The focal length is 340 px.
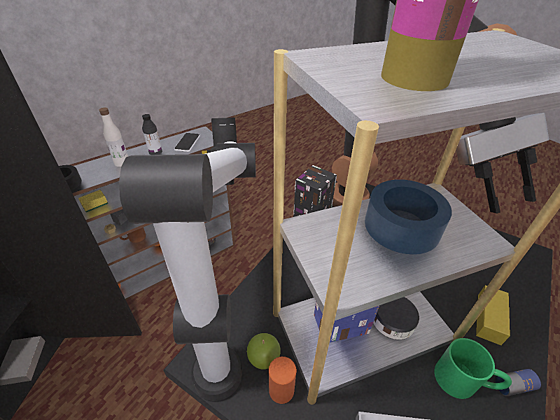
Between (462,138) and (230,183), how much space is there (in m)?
0.52

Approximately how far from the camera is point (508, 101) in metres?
0.28

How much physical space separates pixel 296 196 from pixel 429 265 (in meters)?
0.37

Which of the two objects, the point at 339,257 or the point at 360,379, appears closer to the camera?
the point at 339,257

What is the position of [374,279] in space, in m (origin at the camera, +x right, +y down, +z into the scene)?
(0.124, 0.091, 0.444)

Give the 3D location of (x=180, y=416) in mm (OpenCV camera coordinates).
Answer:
(-384, 797, 1305)

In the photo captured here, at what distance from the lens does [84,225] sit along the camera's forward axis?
3.556 ft

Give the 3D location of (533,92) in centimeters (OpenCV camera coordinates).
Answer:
(21.6, -10.0, 28.8)

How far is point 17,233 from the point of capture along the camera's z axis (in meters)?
1.09

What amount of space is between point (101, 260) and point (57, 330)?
0.57m

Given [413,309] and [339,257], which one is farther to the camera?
[413,309]

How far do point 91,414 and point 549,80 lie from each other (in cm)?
166.3

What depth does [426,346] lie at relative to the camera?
636mm

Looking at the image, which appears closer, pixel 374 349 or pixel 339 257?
pixel 339 257

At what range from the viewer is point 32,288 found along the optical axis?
128.4cm

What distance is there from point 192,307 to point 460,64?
0.40 metres

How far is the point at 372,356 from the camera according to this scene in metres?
0.62

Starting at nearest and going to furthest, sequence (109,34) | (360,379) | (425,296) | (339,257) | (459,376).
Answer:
(339,257)
(459,376)
(360,379)
(425,296)
(109,34)

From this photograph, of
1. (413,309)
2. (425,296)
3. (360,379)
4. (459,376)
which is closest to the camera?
(459,376)

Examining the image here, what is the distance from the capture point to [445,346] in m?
0.66

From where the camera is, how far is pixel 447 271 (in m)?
0.46

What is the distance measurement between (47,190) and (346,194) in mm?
1020

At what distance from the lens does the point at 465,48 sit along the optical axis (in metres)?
0.38
